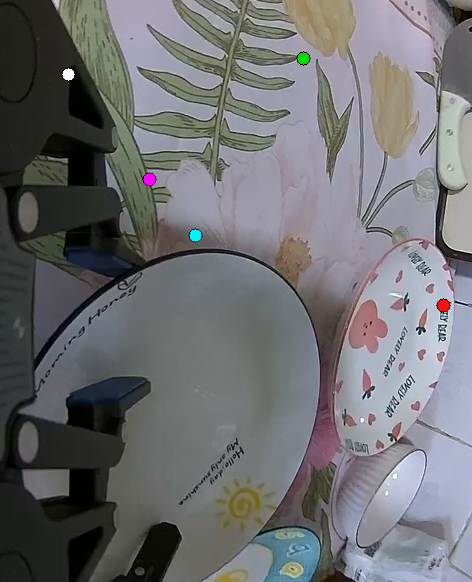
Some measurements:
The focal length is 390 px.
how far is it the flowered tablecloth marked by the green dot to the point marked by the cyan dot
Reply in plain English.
approx 154 mm
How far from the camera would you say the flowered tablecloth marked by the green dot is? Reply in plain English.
The camera is 241 mm from the flowered tablecloth marked by the green dot.
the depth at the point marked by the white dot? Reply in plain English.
67 mm.
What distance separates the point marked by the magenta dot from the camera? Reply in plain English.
199 mm, roughly.
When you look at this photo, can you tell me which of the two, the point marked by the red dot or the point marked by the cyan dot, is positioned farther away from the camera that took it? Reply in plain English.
The point marked by the red dot is the more distant one.
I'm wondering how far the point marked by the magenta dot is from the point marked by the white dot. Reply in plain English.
I get 133 mm.
